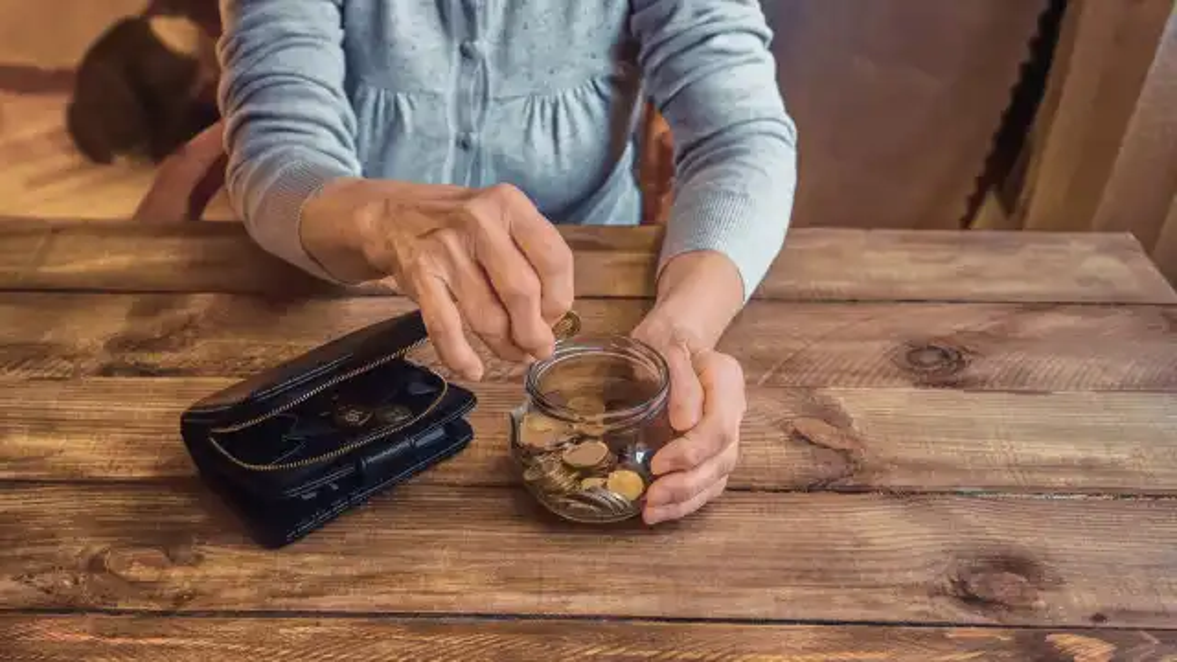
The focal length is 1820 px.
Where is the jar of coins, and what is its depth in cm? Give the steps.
Pixel: (593, 427)
Edge pixels: (569, 519), (615, 337)
Apparent size = sqrt((615 - 569)**2 + (519 - 337)**2) = 188 px
Actual size ~ 11.5 cm
Depth = focal length * actual size / apparent size = 1820 * 11.5 / 188 = 111.3 cm
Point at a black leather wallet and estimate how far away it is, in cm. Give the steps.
Pixel: (328, 431)
Edge pixels: (206, 479), (468, 390)
Apparent size = sqrt((468 - 206)**2 + (479 - 390)**2) = 277 px
Actual size ~ 16.9 cm
Depth = focal length * actual size / apparent size = 1820 * 16.9 / 277 = 111.0 cm
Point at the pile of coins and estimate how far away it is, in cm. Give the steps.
Pixel: (582, 467)
Edge pixels: (515, 436), (642, 495)
Apparent size = sqrt((642 - 515)**2 + (495 - 436)**2) = 140 px
Actual size ~ 8.5 cm
Depth = focal length * actual size / apparent size = 1820 * 8.5 / 140 = 110.5 cm
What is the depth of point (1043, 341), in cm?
130.8
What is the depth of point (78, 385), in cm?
123.1
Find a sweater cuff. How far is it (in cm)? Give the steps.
Pixel: (725, 232)
Edge pixels: (672, 217), (780, 247)
Apparent size = sqrt((780 - 672)**2 + (247 - 217)**2) = 112 px
Actual size ~ 8.4 cm
Depth = focal length * actual size / apparent size = 1820 * 8.4 / 112 = 136.5 cm
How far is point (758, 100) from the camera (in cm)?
144.7
